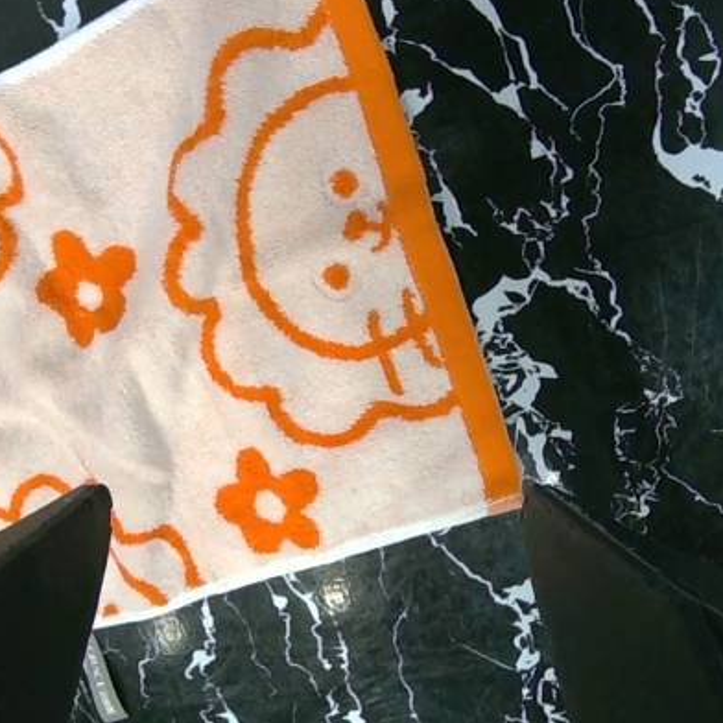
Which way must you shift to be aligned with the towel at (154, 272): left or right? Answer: Confirmed: left.
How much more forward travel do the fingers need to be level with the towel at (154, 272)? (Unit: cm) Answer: 15.4 cm along the approach axis.
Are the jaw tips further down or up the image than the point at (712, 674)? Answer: The jaw tips are further up in the image.
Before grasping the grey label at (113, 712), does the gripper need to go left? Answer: Yep
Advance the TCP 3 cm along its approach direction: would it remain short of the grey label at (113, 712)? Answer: Yep
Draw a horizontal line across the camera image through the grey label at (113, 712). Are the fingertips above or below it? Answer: In the camera image, the fingertips are above the grey label at (113, 712).
